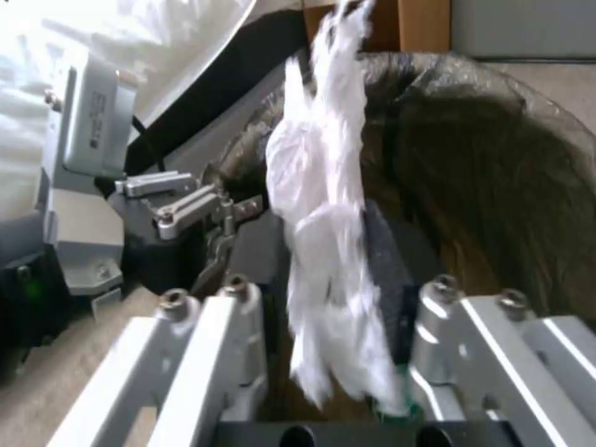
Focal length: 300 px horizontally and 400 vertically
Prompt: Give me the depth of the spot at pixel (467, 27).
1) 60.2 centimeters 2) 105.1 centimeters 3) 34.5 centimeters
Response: 2)

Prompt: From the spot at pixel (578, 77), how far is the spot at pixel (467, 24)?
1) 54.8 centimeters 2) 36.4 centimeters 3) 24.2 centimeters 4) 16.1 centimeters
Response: 2)

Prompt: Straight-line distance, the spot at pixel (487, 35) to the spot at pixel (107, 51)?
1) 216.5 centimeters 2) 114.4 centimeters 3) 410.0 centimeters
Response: 2)

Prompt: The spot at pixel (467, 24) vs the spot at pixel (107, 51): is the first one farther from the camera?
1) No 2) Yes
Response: 2)

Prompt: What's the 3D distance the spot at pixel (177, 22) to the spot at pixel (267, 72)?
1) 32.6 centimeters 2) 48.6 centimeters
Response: 1)

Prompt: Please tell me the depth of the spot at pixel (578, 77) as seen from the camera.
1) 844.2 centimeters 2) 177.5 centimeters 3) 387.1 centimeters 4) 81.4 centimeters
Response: 4)

